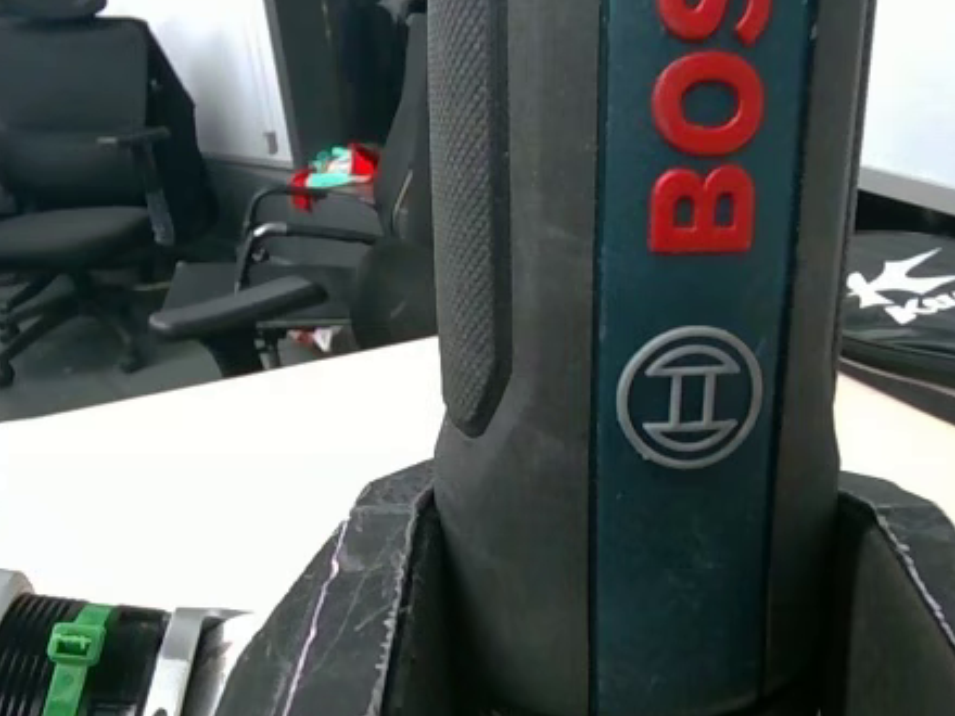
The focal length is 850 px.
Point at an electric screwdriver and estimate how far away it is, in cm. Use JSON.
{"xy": [647, 42], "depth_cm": 6.0}
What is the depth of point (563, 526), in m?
0.068
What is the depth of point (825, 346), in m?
0.069
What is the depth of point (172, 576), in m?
0.423
